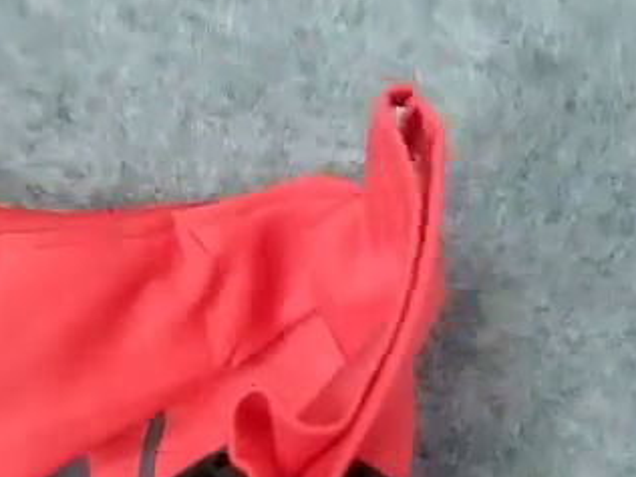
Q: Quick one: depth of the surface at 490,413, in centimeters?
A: 23.6 cm
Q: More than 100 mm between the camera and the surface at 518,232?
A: yes
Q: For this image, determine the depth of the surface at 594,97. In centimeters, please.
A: 23.5 cm
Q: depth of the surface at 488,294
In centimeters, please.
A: 23.5 cm
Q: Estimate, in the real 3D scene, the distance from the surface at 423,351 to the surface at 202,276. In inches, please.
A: 3.1 in
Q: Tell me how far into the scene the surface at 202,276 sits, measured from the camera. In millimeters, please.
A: 176 mm
